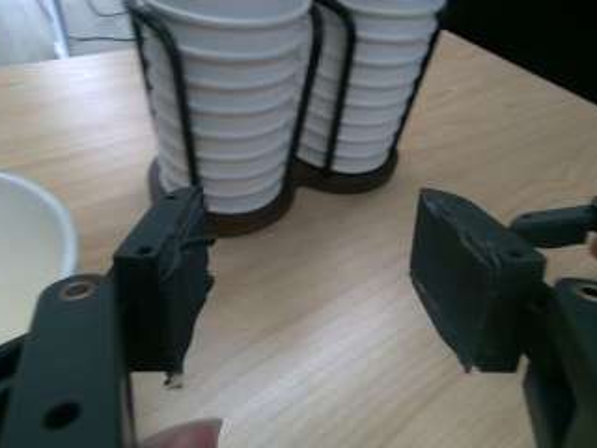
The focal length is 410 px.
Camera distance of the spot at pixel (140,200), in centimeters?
27.6 centimeters
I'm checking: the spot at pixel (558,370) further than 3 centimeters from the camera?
yep
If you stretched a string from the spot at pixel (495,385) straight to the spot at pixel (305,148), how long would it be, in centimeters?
19.3 centimeters
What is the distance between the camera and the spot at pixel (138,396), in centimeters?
18.7 centimeters
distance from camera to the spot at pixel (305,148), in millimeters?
302 millimeters
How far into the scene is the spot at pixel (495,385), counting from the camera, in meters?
0.218 meters
